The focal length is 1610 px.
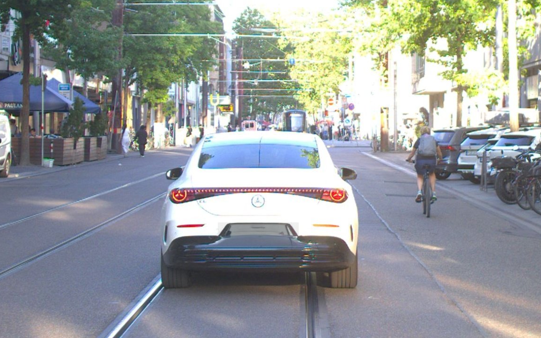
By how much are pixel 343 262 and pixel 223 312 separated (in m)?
1.31

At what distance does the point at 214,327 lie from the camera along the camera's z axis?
1221 centimetres

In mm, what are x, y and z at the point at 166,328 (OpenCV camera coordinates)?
(-790, 1206, 12258)

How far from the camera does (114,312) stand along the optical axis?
13293 millimetres

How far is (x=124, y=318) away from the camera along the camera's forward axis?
12994 mm

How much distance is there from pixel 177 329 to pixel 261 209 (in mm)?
1868

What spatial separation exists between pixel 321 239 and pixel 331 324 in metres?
1.66

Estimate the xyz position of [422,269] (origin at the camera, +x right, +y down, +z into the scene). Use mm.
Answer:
(1660, 1086, 17544)

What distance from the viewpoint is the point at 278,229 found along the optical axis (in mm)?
13807

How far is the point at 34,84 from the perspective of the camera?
61101 mm

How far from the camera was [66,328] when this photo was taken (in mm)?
12204

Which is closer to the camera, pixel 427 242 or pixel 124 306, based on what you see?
pixel 124 306

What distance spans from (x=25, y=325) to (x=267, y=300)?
2.59 m

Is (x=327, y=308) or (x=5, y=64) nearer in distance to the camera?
(x=327, y=308)

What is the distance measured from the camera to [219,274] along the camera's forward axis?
558 inches

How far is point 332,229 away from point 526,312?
70.5 inches

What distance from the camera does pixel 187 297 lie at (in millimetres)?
14601

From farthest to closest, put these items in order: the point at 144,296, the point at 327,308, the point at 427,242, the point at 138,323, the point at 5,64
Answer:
the point at 5,64
the point at 427,242
the point at 144,296
the point at 327,308
the point at 138,323

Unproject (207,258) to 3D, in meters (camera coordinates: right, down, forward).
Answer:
(-0.54, 0.77, 13.90)

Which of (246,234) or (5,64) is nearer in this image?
(246,234)

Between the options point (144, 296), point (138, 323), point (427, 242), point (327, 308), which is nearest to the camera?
point (138, 323)

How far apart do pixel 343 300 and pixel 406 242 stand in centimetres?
734

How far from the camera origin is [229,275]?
14115 millimetres
